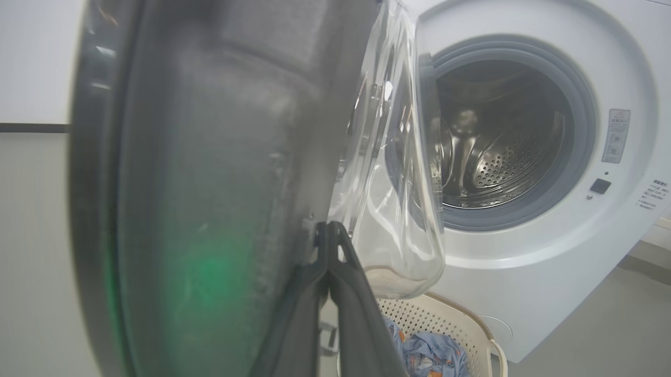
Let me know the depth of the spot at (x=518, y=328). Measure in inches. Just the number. 20
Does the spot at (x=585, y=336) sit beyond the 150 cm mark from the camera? No
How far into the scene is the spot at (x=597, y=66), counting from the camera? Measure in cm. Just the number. 33
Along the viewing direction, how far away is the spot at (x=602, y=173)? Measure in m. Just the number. 0.38
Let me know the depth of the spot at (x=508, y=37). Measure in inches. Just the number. 14
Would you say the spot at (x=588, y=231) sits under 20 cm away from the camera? No
